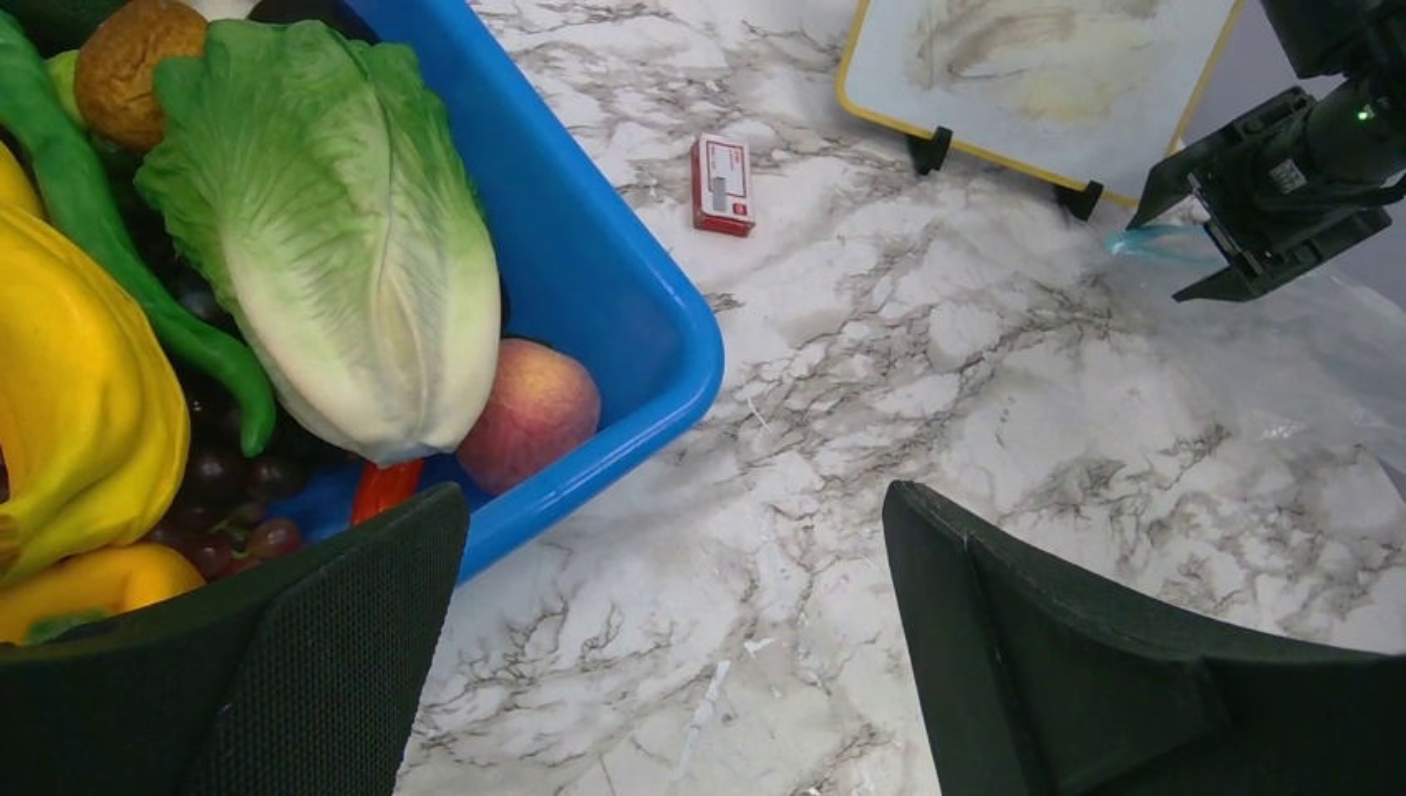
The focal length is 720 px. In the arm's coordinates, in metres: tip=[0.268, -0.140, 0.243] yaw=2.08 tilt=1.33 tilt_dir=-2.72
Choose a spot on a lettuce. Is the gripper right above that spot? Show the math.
Lettuce: at (300, 178)
Going straight down, the gripper lands at: (538, 637)
Offset right in the picture ~ -0.111 m
Offset up in the picture ~ 0.134 m
Picture right, in the arm's axes = (cos(yaw), sin(yaw)) = (cos(2.08), sin(2.08)) = (-0.487, 0.873)
Picture up, in the arm's axes = (-sin(yaw), cos(yaw)) = (-0.873, -0.487)
Move = offset right * picture right + offset up * picture up = -0.111 * (-0.487, 0.873) + 0.134 * (-0.873, -0.487) = (-0.063, -0.162) m
Goal = tip + move = (0.268, -0.140) + (-0.063, -0.162) = (0.205, -0.302) m
Distance to move = sqrt((-0.063)**2 + (-0.162)**2) = 0.174 m
Lined up (within 0.02 m)? 0.174 >= 0.02, so no
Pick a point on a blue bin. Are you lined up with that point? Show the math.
Blue bin: at (607, 302)
Going straight down, the gripper lands at: (538, 637)
Offset right in the picture ~ 0.008 m
Offset up in the picture ~ 0.133 m
Picture right, in the arm's axes = (cos(yaw), sin(yaw)) = (cos(2.08), sin(2.08)) = (-0.487, 0.873)
Picture up, in the arm's axes = (-sin(yaw), cos(yaw)) = (-0.873, -0.487)
Move = offset right * picture right + offset up * picture up = 0.008 * (-0.487, 0.873) + 0.133 * (-0.873, -0.487) = (-0.120, -0.058) m
Goal = tip + move = (0.268, -0.140) + (-0.120, -0.058) = (0.148, -0.198) m
Distance to move = sqrt((-0.120)**2 + (-0.058)**2) = 0.133 m
Lined up (within 0.02 m)? 0.133 >= 0.02, so no
